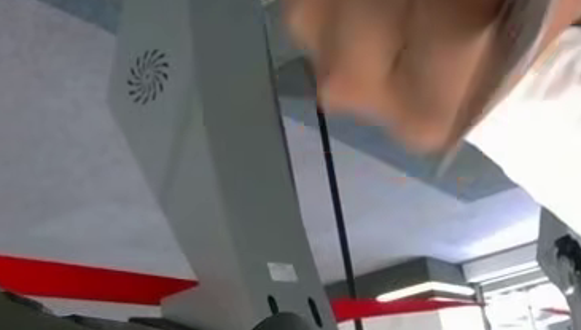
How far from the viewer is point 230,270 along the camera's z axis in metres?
0.982

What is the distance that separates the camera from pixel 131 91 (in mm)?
1167

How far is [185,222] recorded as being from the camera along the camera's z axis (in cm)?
104.3

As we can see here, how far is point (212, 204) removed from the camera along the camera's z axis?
3.349 ft

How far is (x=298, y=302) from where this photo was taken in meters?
1.022

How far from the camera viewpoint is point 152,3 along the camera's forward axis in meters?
1.186
